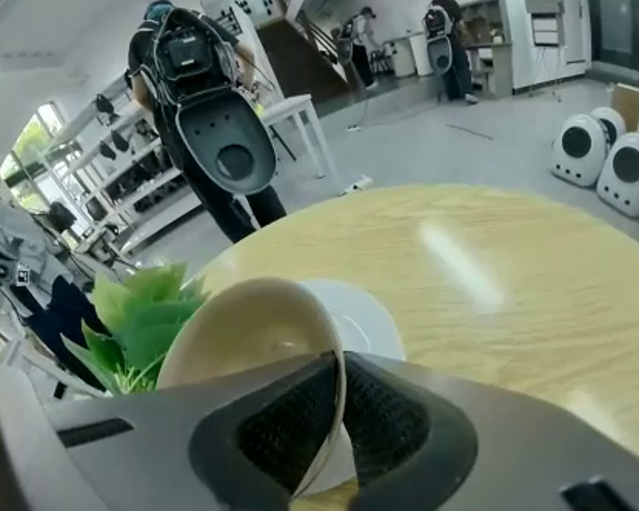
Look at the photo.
1. What's the depth of the white plate at (365, 316) in this frame, in centimetres? Leave out the unit.
16.3
2. What's the range from the camera to the spot at pixel (402, 154), in centimetres? Leave out the unit.
184.4
3. Given the spot at pixel (470, 311) and the spot at pixel (268, 156), return the one farther from the camera.
spot at pixel (268, 156)
4. Compare the depth of the spot at pixel (473, 40) and the spot at pixel (217, 277). Which is farther?
spot at pixel (473, 40)
5. What depth would a depth sensor at the camera report for the spot at pixel (418, 228), in centimetres? Leave out the unit.
20.7
6. How much distance separates the camera from the spot at pixel (222, 268), in centimetres? Leave out the unit.
29.6
